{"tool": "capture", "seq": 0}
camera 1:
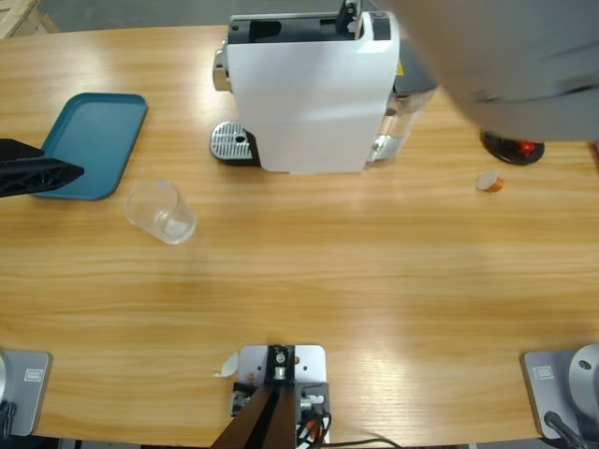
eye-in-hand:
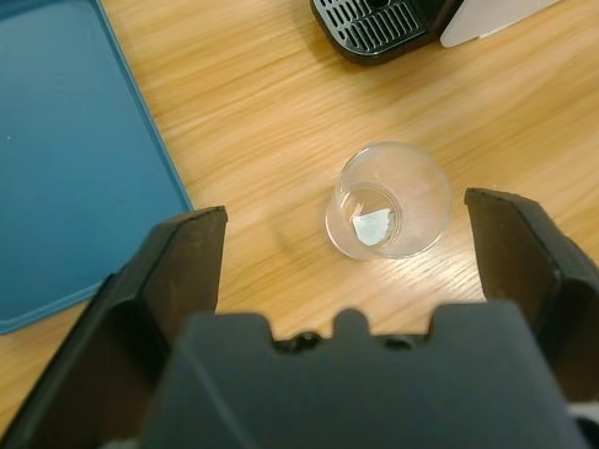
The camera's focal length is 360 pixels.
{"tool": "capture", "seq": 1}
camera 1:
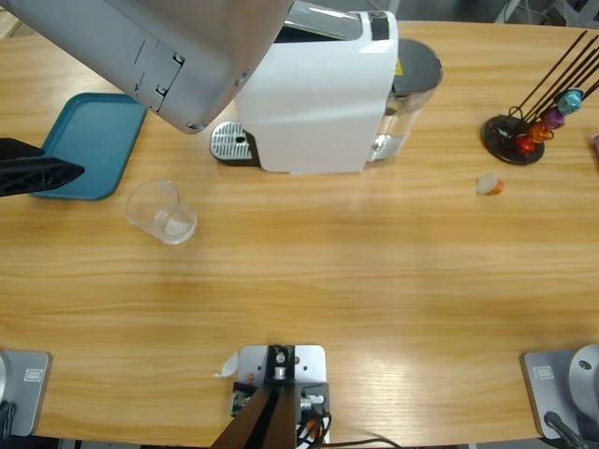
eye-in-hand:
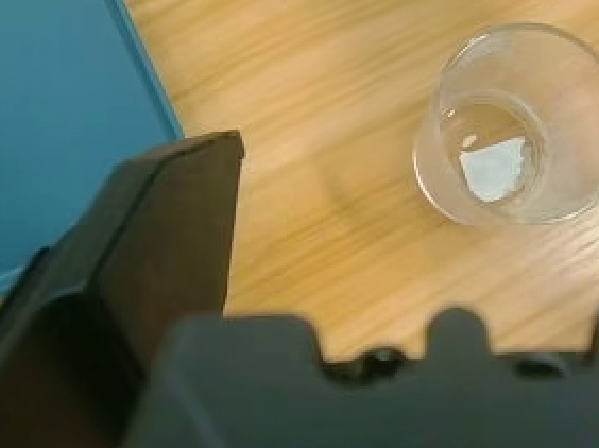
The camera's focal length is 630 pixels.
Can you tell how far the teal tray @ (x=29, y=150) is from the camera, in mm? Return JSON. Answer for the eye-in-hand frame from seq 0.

{"result_mm": 286}

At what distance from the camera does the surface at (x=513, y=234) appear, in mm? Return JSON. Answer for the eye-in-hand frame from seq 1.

{"result_mm": 283}

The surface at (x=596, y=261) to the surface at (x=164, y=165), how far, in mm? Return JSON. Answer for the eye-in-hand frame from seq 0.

{"result_mm": 376}

